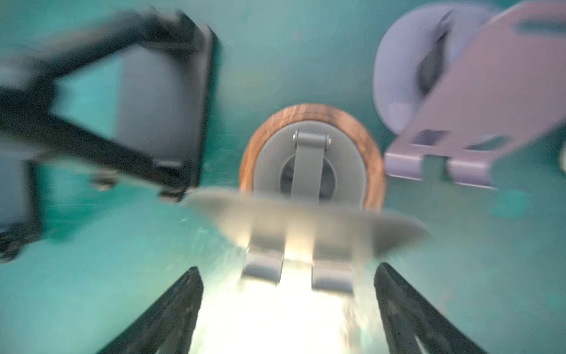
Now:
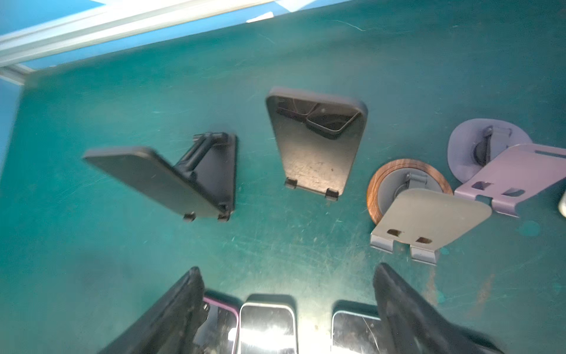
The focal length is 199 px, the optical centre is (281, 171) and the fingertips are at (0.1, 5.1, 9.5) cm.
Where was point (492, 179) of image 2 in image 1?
[448, 122]
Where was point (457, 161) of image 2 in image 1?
[389, 96]
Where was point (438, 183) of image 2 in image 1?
[354, 144]
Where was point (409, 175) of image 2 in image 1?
[295, 135]
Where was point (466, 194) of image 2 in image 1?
[405, 157]
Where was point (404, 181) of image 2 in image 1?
[292, 147]
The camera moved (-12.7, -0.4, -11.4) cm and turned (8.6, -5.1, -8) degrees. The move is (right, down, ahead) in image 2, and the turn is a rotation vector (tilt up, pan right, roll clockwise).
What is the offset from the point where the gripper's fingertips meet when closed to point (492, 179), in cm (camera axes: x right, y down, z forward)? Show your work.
Same point in image 1: (448, 122)
Lens distortion: small, but non-square pixels can throw off triangulation
Depth by eye: about 20.1 cm
Right of the camera: about 21.5 cm
Down from the camera: about 0.8 cm
From the fingertips = (right, down, depth) - fingertips = (21.5, 0.8, 20.1) - (0.1, 5.1, 9.5) = (21.4, -4.3, 10.6) cm
Between the fingers? no
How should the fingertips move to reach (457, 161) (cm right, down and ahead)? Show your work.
Same point in image 1: (389, 96)
Lens distortion: small
Without the rotation = (389, 96) rotated by (-8.6, 5.1, 8) degrees = (416, 142)
Parallax in x = 416 - 457 = -41 px
Pixels from centre = 416 - 281 = 135 px
Depth = (focal length * move right - pixels from centre * move ahead) / parallax = (199 * (-12.7) - 135 * (-11.4)) / (-41) = (-2527.3 - (-1539)) / (-41) = -988.3 / (-41) = 24.1 cm
Right of the camera = (x - centre x) * depth / focal length = (457 - 281) * 24.1 / 199 = 21.3 cm
Down from the camera = (y - centre y) * depth / focal length = (161 - 171) * 24.1 / 199 = -1.2 cm
From the fingertips = (right, down, depth) - fingertips = (21.3, -1.2, 24.1) - (0.1, 5.1, 9.5) = (21.2, -6.3, 14.6) cm
Between the fingers? no
